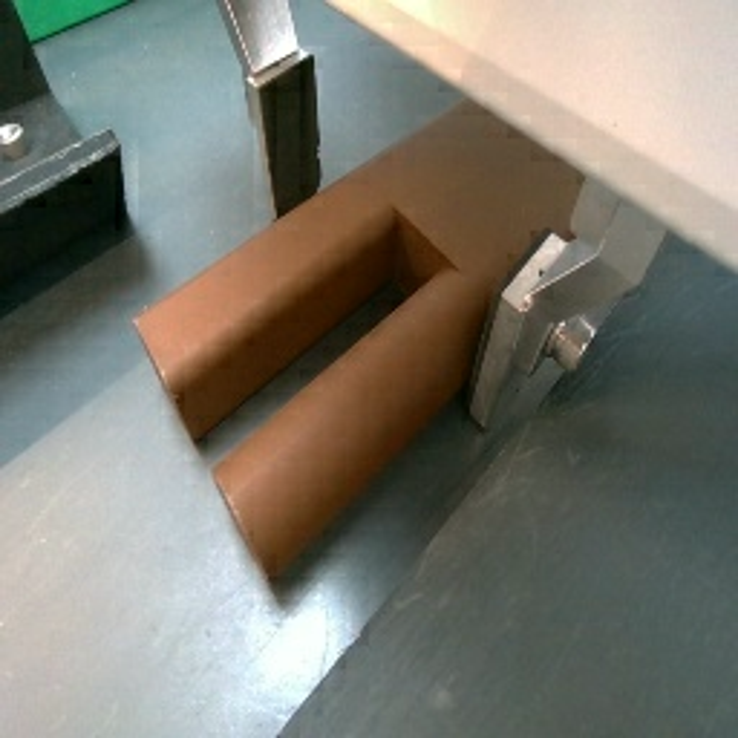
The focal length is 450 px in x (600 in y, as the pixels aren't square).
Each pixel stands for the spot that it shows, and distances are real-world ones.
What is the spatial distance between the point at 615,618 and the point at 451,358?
0.061 metres

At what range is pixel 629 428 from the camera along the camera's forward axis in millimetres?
95

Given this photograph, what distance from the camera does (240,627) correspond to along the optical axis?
4.13 inches

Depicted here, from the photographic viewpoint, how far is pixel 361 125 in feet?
0.649

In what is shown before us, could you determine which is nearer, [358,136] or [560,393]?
[560,393]

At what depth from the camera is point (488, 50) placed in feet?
0.234

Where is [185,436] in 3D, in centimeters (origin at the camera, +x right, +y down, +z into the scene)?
(-5.0, 1.5, 12.8)

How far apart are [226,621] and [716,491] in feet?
0.330

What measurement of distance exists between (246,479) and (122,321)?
0.076 metres

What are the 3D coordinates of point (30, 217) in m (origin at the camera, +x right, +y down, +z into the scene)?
(-0.099, -0.034, 0.134)

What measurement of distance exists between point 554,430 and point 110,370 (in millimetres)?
128

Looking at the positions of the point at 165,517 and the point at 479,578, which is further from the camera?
the point at 165,517

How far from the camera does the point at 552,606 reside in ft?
0.246

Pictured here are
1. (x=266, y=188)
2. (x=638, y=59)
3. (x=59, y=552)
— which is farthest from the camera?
(x=266, y=188)

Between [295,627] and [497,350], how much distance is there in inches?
2.76

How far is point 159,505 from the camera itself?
4.67 inches

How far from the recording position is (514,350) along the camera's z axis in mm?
109

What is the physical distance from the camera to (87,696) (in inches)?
3.88

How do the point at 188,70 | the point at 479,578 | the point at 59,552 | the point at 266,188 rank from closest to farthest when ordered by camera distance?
the point at 479,578, the point at 59,552, the point at 266,188, the point at 188,70

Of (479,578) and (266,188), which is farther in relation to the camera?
(266,188)

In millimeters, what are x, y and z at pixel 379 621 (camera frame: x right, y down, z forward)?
(4, 40, 93)

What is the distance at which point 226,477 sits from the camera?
0.102 metres

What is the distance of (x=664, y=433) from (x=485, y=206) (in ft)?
0.244
